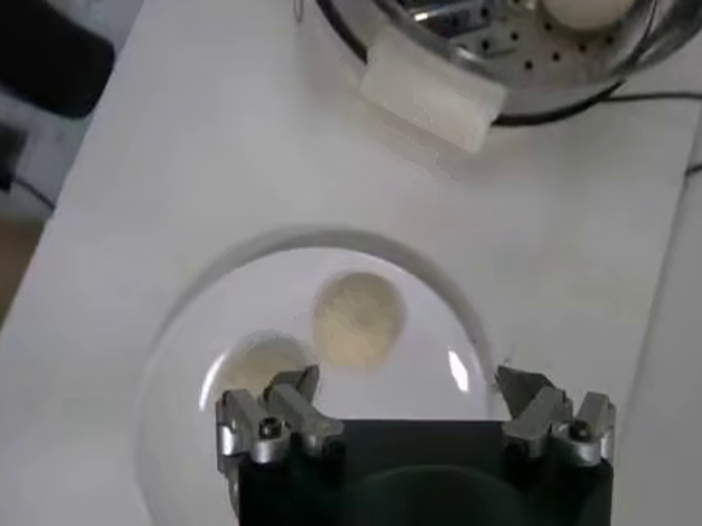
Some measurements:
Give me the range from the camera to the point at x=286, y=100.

Approximately 424 mm

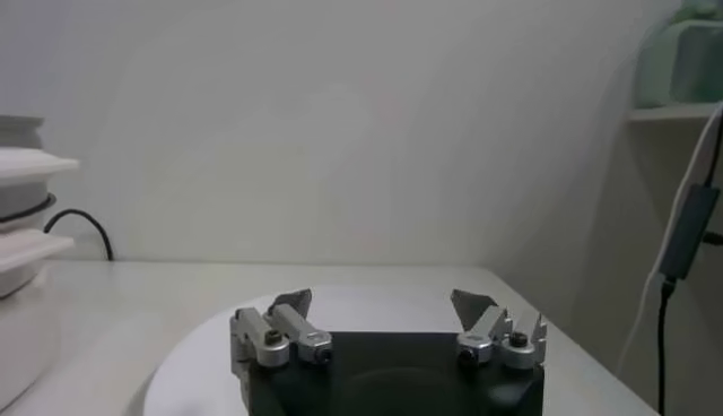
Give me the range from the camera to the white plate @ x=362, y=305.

Approximately 478 mm

